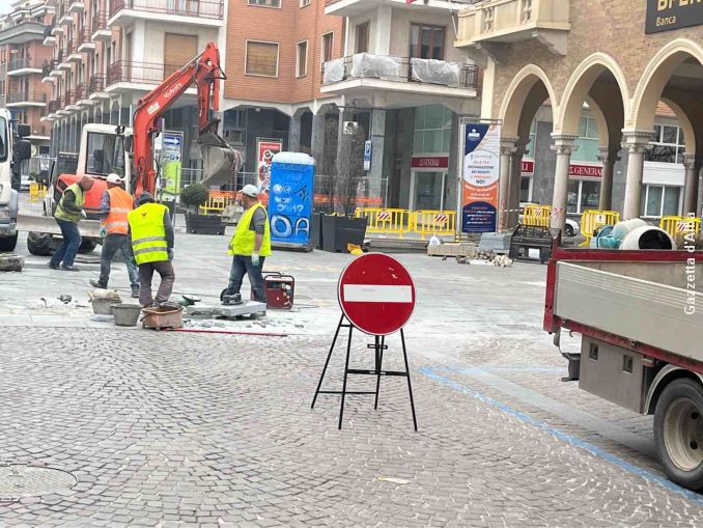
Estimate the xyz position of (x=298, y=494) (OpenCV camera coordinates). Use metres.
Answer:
(-0.31, 1.35, 5.92)

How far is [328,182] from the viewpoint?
32812 millimetres

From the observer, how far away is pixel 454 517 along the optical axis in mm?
5672

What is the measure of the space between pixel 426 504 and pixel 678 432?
6.72 feet

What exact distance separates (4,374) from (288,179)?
17.9m

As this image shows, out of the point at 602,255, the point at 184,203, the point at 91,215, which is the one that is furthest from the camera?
the point at 184,203

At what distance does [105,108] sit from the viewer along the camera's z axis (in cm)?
5638

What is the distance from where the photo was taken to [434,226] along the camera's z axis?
107ft

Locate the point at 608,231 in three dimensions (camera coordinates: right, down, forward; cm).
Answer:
(272, -34, 1067)

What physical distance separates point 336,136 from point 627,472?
98.9ft

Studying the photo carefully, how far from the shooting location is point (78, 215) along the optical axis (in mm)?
17641

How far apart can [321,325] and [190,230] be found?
64.7 feet

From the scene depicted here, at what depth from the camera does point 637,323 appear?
691 centimetres

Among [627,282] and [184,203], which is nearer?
[627,282]

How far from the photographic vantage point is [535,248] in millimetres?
28453

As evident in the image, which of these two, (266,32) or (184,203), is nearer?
(184,203)

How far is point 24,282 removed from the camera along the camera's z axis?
15.6 m

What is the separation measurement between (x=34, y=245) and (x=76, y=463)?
15.5 metres

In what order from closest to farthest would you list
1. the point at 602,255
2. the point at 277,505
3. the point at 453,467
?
1. the point at 277,505
2. the point at 453,467
3. the point at 602,255

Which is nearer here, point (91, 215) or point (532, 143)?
point (91, 215)

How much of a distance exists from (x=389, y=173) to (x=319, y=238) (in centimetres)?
1641

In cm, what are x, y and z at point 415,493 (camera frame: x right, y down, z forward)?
(38, 138, 608)

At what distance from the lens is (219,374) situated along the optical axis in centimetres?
946
